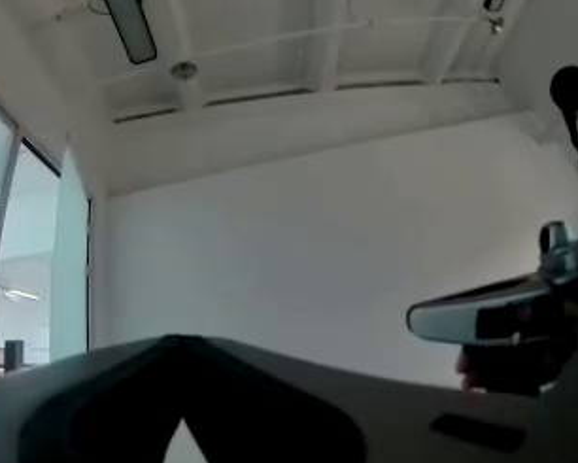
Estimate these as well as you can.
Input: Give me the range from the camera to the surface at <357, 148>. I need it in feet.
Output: 9.0
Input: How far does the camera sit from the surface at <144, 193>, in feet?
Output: 7.5
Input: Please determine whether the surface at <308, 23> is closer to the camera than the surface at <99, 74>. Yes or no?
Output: no
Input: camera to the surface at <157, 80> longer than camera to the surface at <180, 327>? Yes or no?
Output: yes
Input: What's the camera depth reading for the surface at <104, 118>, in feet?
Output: 7.9
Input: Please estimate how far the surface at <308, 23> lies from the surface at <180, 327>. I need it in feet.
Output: 9.8
